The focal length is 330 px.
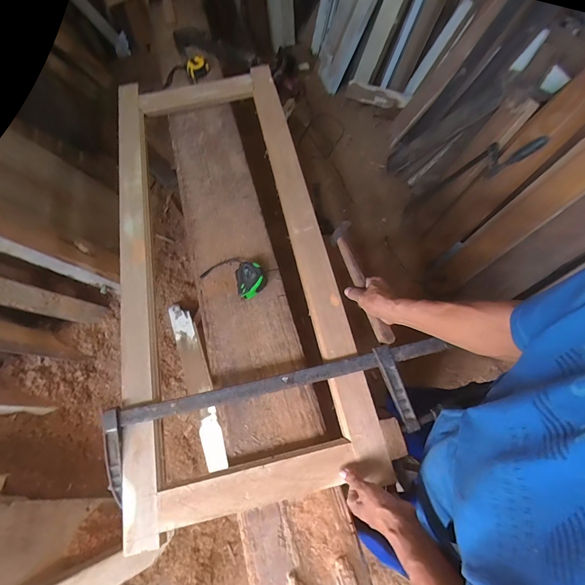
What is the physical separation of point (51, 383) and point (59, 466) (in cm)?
25.0

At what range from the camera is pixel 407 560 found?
443mm

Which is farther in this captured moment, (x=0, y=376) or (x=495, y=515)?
(x=0, y=376)

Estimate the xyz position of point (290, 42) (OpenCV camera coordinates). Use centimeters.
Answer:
(-1.0, -139.6, 182.9)

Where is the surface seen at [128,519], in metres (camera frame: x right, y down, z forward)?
(-0.287, 0.398, 0.574)

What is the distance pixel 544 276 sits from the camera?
1.26 m

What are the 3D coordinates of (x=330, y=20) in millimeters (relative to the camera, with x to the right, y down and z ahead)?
(173, -1222, 1472)

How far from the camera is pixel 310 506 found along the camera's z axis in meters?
0.59

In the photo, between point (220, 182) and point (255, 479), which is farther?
point (220, 182)

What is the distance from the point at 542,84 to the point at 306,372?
2.18 m

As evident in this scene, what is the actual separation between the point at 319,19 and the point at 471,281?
1404 mm

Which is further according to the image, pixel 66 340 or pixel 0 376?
pixel 66 340

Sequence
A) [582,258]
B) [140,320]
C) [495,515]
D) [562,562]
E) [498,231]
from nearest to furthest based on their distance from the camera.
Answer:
[562,562], [495,515], [140,320], [582,258], [498,231]

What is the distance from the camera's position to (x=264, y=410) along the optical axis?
25.98 inches

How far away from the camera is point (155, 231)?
4.400ft

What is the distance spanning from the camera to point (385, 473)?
579 millimetres

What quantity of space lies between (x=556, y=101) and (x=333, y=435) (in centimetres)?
156.7

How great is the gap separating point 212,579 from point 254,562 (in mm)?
665

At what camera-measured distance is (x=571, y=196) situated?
1118 mm

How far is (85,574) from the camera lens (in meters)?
0.83

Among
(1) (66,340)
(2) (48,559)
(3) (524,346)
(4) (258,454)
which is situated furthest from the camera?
(1) (66,340)

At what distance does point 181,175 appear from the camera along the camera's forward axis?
90.5 centimetres

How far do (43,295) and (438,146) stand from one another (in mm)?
2077
